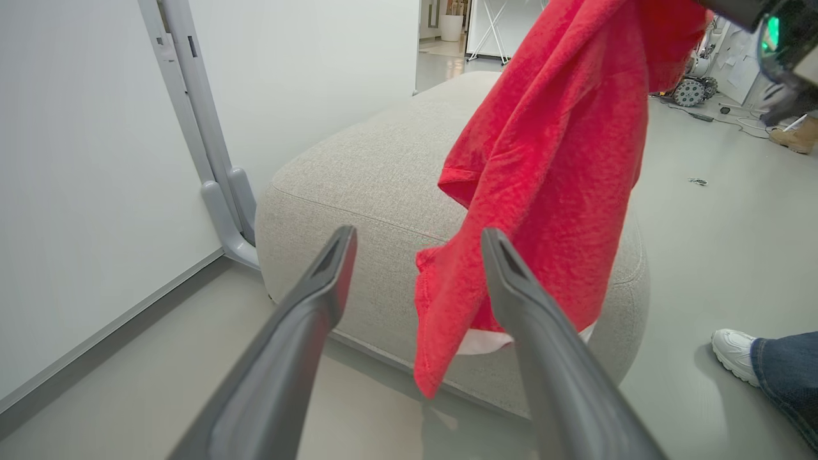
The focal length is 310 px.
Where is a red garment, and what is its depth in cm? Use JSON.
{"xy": [540, 168], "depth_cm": 17.7}
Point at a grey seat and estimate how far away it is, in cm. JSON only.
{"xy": [359, 183], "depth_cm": 42.9}
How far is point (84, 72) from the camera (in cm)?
42.0
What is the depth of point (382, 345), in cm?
47.0
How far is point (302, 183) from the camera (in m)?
0.449
